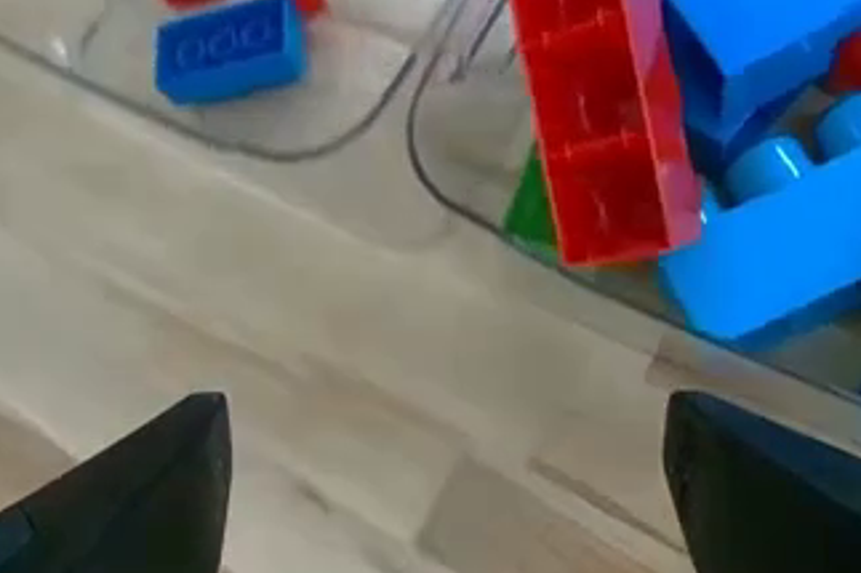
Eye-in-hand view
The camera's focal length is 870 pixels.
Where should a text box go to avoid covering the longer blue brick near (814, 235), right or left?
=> left
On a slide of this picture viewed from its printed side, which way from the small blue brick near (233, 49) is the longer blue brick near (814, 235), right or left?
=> right
